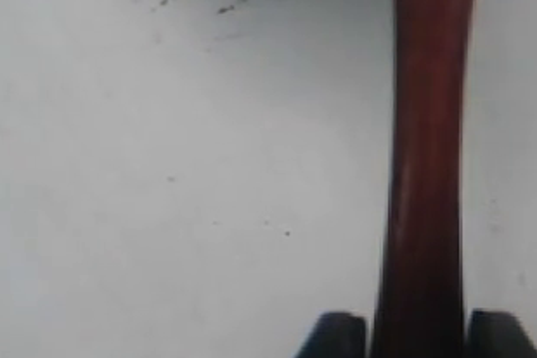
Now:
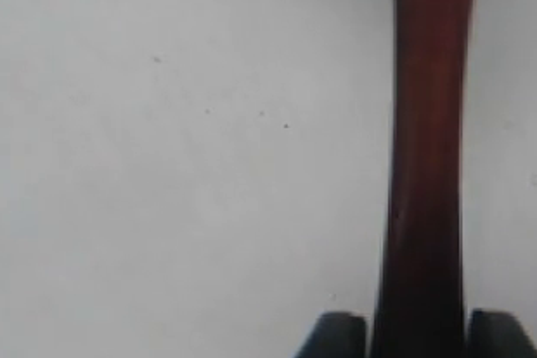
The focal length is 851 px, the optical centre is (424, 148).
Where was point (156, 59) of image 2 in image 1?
[170, 178]
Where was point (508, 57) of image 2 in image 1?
[490, 168]
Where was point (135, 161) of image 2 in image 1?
[149, 269]
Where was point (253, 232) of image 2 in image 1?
[257, 331]
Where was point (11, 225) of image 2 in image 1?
[34, 329]
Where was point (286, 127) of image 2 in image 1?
[287, 234]
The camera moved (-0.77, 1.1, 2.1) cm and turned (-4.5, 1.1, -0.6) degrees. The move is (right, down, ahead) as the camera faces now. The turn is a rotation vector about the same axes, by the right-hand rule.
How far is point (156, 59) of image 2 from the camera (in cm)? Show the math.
In image 1: (170, 178)
Lens distortion: small
Corrected for the turn = (170, 178) rotated by (4.5, -1.1, 0.6) degrees = (152, 108)
Shift in y = 108 - 59 = 49 px
Pixels from centre = 108 - 148 = -40 px
Depth = (focal length · move down - pixels from centre · move ahead) / shift = (851 · 1.1 - (-40) · 2.1) / 49 = (936.1 - (-84)) / 49 = 1020.1 / 49 = 20.8 cm
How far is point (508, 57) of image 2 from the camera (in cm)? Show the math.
In image 1: (490, 168)
Lens distortion: small
Corrected for the turn = (490, 168) rotated by (4.5, -1.1, 0.6) degrees = (474, 102)
Shift in y = 102 - 57 = 45 px
Pixels from centre = 102 - 148 = -46 px
Depth = (focal length · move down - pixels from centre · move ahead) / shift = (851 · 1.1 - (-46) · 2.1) / 45 = (936.1 - (-96.6)) / 45 = 1032.7 / 45 = 22.9 cm
